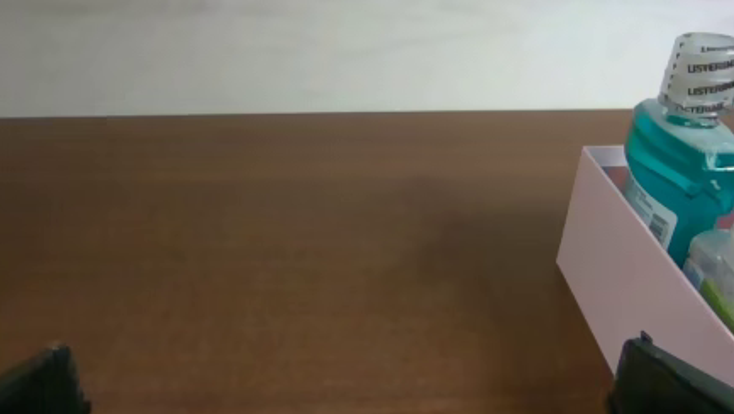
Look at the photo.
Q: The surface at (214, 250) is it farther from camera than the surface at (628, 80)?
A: no
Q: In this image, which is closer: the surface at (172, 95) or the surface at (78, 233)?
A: surface at (78, 233)
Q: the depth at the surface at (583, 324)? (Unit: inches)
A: 14
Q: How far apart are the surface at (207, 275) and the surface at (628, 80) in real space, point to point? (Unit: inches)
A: 20
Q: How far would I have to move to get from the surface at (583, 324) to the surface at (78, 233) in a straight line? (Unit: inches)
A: 15
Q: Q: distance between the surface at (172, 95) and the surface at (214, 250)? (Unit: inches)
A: 11
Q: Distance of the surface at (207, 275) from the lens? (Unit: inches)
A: 15
